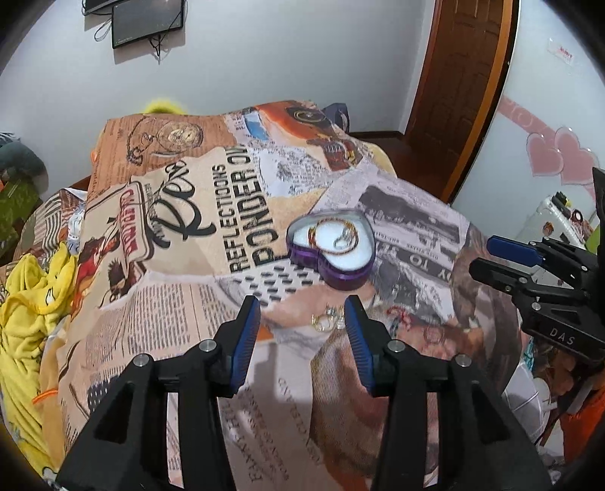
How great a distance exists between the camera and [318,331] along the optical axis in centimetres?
20.6

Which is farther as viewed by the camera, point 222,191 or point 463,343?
point 222,191

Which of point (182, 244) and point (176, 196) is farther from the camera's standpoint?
point (176, 196)

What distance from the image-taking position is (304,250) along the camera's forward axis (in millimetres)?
243

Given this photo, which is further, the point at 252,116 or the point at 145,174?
the point at 252,116

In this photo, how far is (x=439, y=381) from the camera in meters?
0.060

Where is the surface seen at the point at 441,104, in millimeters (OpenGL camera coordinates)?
(1167, 1181, -1444)

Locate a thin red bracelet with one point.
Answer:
(400, 315)

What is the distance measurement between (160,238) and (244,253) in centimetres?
11.0

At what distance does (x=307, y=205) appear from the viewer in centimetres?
33.6

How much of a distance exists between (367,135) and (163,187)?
199.3 centimetres

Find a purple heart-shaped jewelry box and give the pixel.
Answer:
[333, 249]

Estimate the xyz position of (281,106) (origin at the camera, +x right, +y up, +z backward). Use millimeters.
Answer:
(-78, 479, -710)

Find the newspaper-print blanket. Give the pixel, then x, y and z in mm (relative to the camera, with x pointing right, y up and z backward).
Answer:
[181,302], at (-111, -54, -188)

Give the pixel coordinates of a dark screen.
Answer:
(148,19)

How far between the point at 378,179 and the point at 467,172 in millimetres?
1031

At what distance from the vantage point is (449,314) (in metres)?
0.213

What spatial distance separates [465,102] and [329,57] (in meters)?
1.096

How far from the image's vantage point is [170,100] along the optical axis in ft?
3.251

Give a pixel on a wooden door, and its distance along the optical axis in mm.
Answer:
(453, 94), 1289 mm

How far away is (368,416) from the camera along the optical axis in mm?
141

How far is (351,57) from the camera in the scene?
125.1 cm
